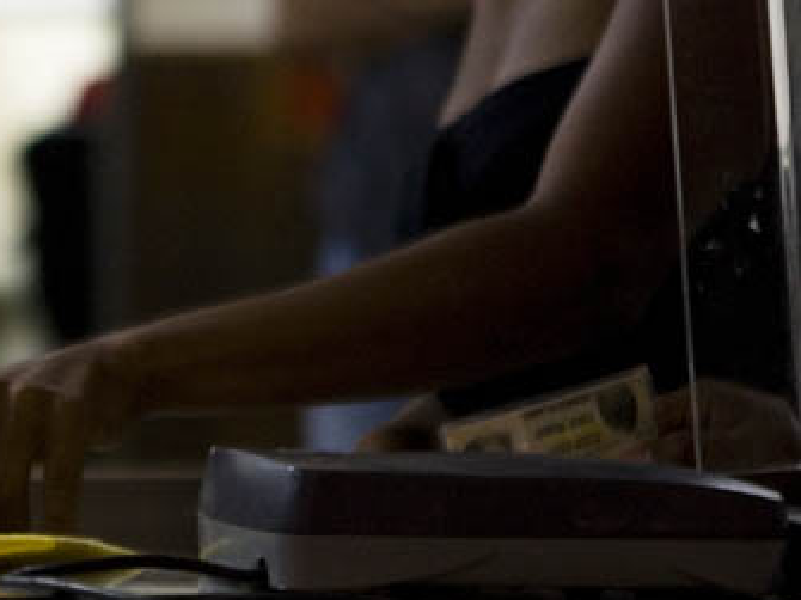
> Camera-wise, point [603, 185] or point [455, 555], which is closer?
point [455, 555]
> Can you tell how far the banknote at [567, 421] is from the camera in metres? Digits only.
1.95
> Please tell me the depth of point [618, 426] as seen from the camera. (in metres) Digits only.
1.93
